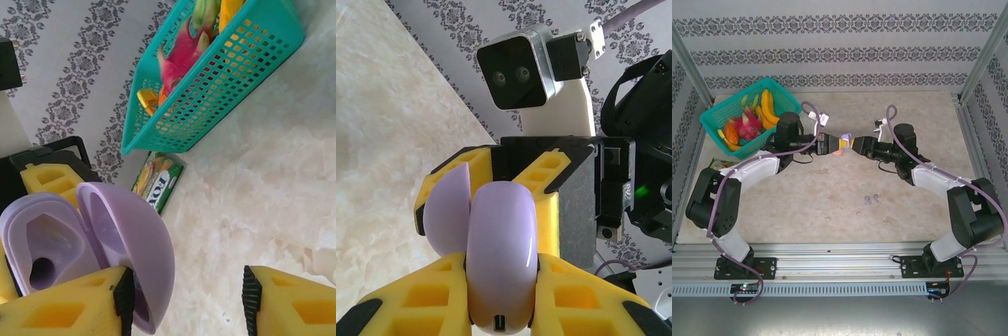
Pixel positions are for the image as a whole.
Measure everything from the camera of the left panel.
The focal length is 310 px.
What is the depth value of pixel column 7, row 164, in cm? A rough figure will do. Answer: Approximately 16 cm
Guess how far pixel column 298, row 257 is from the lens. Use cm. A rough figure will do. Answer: Approximately 28 cm
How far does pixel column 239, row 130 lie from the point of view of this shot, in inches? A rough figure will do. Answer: Approximately 17 in
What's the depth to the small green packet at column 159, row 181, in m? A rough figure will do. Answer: Approximately 0.56 m
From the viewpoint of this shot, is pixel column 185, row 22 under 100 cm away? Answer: Yes
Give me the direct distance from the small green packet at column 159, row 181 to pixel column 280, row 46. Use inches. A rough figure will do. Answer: Approximately 12 in
